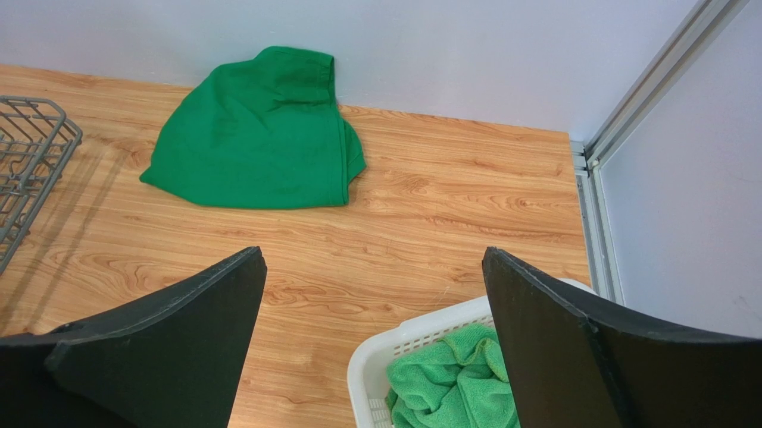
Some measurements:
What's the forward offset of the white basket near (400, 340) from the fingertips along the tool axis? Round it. Roughly 2 inches ahead of the tips.
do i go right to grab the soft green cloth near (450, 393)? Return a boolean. True
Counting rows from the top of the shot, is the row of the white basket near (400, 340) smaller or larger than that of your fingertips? The row number is larger for the white basket near (400, 340).
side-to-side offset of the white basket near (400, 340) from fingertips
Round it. That's 1 inch right.
